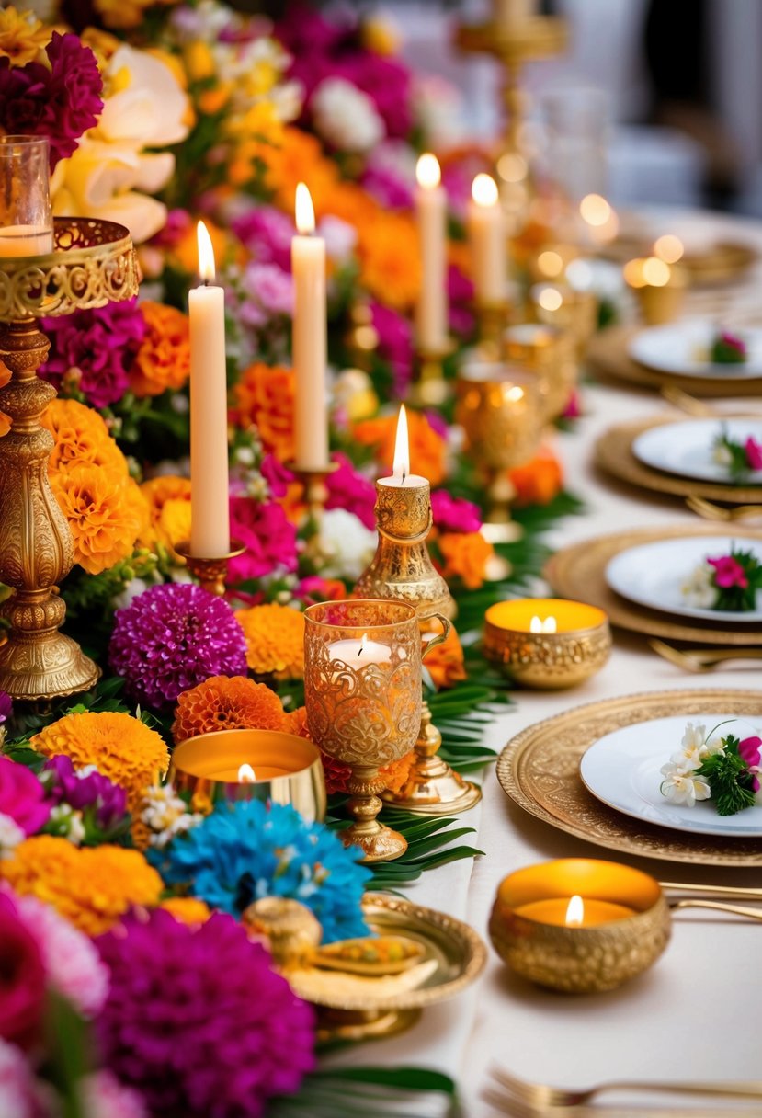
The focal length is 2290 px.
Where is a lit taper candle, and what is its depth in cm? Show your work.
Location: (208, 413)
Endpoints: (201, 222), (208, 557)
Size in the image = √((208 − 201)² + (557 − 222)²) = 335 px
Real size ≈ 22.6 cm
Depth = focal length × real size ÷ size in the image = 2290 × 22.6 ÷ 335 = 154.5 cm
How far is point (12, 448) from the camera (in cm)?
142.6
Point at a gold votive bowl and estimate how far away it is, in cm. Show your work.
Location: (584, 943)
Endpoints: (490, 924), (670, 924)
Size in the image = 670 − 490 = 180 px
Real size ≈ 10.0 cm
Depth = focal length × real size ÷ size in the image = 2290 × 10.0 ÷ 180 = 127.2 cm
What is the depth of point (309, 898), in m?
1.265
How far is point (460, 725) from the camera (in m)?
1.601
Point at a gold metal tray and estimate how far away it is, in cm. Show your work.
Location: (393, 992)
Endpoints: (320, 1021), (471, 929)
Size in the image = √((471 − 320)² + (1021 − 929)²) = 177 px
Real size ≈ 9.7 cm
Depth = focal length × real size ÷ size in the image = 2290 × 9.7 ÷ 177 = 125.5 cm
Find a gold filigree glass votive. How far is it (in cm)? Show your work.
Location: (364, 701)
Endpoints: (360, 598), (373, 860)
Size in the image = √((373 − 360)² + (860 − 598)²) = 262 px
Real size ≈ 15.6 cm
Depth = focal length × real size ÷ size in the image = 2290 × 15.6 ÷ 262 = 136.4 cm
